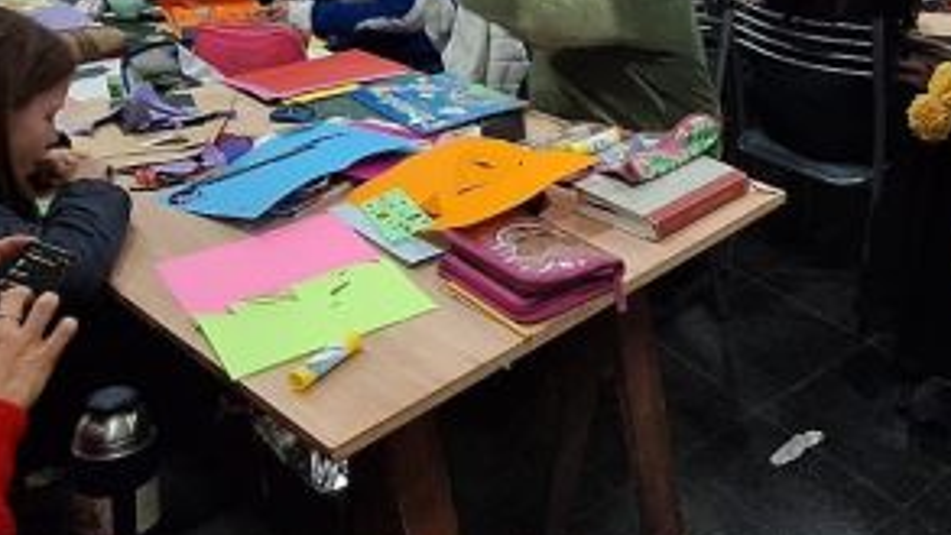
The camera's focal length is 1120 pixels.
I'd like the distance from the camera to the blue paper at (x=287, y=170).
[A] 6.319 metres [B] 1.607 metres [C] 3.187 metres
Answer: [B]
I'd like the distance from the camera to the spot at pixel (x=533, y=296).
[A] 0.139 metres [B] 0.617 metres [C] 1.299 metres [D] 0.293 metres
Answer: [C]
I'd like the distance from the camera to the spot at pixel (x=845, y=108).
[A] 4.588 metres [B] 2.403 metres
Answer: [B]
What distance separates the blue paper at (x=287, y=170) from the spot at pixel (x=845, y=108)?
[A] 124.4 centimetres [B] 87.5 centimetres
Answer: [A]
